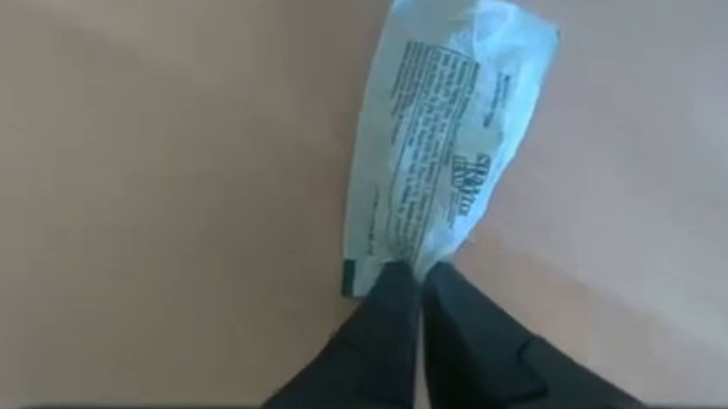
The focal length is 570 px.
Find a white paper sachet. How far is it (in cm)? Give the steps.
Location: (465, 48)
Opposite edges: (358, 125), (501, 174)
Span in the image = √((501 - 358)² + (174 - 125)²) = 151 px
Actual span ≈ 2.9 cm
Depth = focal length × actual span / span in the image = 570 × 2.9 / 151 = 10.9 cm
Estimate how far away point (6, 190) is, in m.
0.097
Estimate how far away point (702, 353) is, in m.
0.119
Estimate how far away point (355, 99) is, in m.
0.109
